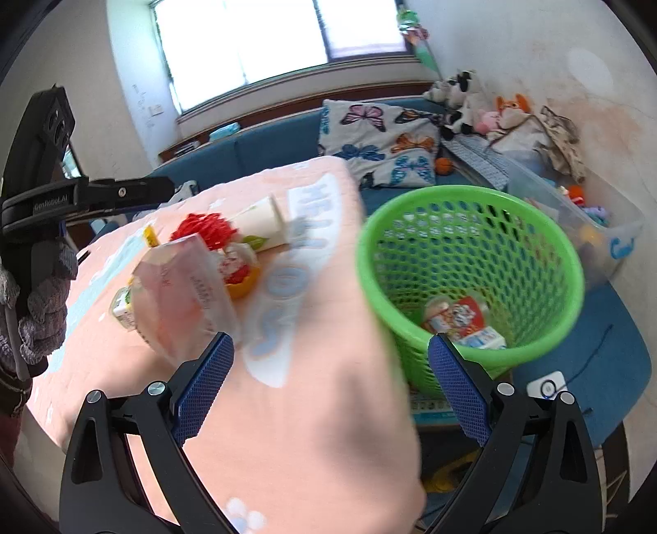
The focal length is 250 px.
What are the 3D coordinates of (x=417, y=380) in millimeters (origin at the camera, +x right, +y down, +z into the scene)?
(127, 168, 327)

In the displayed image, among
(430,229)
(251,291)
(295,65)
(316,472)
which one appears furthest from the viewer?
(295,65)

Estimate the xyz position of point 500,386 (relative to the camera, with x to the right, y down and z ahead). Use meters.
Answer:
(0.058, 0.041, 0.064)

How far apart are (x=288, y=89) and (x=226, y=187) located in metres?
1.506

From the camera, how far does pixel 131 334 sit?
259 mm

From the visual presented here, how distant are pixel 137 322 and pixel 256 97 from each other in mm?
2010

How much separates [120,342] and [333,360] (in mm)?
303

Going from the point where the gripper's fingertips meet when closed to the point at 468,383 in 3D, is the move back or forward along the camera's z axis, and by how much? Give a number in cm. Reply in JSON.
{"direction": "back", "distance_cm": 5.8}

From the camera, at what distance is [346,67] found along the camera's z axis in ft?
4.854

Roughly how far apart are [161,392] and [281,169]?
58.6 centimetres

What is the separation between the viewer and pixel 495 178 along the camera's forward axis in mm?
730

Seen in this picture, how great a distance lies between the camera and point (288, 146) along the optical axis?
1.203 m

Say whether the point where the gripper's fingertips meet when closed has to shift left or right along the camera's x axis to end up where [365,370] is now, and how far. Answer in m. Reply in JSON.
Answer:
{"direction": "right", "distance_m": 0.026}

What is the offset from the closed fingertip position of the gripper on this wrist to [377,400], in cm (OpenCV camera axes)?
(3.2, 6.1, 3.2)

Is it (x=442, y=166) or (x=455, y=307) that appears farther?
(x=442, y=166)

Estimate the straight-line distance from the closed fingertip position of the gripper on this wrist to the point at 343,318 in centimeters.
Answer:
9.5

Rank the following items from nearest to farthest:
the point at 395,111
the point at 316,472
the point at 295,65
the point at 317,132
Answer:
1. the point at 316,472
2. the point at 395,111
3. the point at 317,132
4. the point at 295,65

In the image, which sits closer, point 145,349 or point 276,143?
point 145,349

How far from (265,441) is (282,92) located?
2.066 m

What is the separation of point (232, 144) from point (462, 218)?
1278 mm

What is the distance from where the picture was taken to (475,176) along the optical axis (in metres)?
0.903

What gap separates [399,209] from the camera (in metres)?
0.322

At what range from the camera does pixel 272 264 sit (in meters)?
0.307

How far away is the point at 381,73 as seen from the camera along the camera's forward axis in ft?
4.898

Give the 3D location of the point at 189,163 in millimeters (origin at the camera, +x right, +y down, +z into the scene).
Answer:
(-841, -600, 1243)

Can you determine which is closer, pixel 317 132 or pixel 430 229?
pixel 430 229

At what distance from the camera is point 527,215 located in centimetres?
26.4
